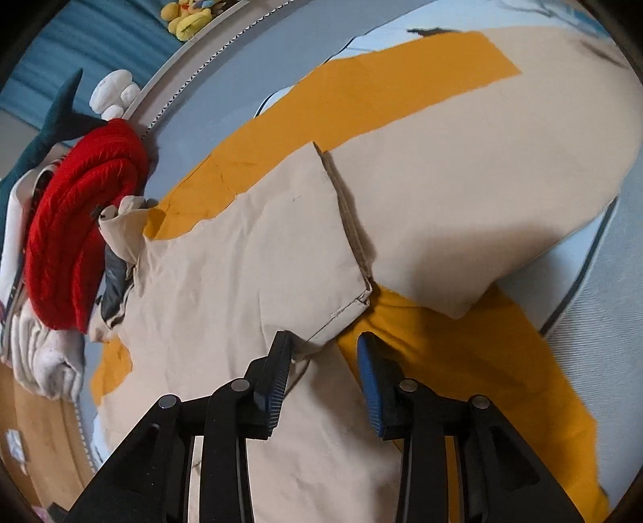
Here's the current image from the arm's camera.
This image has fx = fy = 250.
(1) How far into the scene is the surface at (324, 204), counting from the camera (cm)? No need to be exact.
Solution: ~13cm
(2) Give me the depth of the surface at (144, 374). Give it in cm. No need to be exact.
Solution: ~20cm
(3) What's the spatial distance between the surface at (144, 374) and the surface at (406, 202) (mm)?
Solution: ~291mm
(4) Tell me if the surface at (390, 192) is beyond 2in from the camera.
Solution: Yes
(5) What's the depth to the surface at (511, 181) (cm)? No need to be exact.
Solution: ~9cm
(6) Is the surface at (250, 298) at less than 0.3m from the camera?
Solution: Yes
